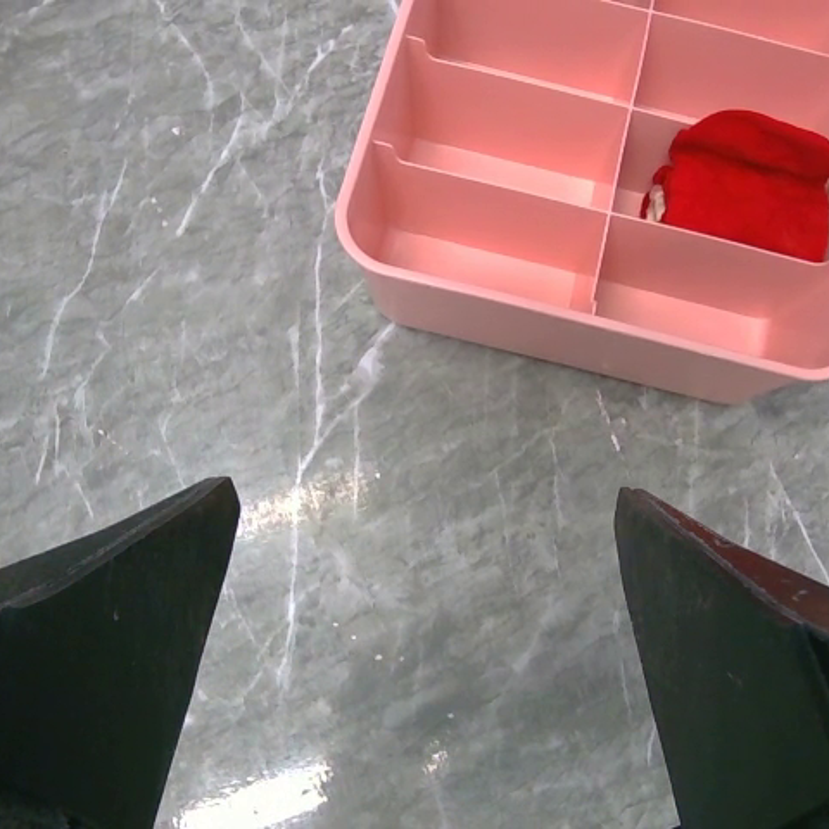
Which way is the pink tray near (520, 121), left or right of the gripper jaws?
right
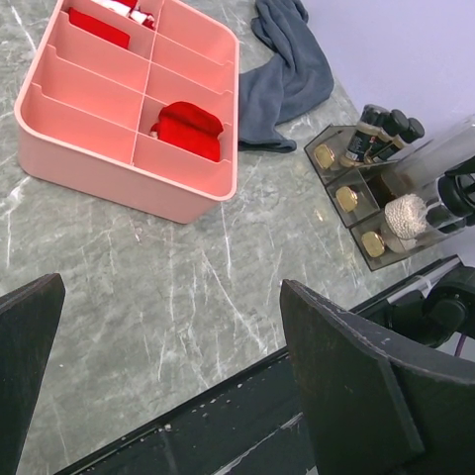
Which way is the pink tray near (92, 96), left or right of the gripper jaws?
left
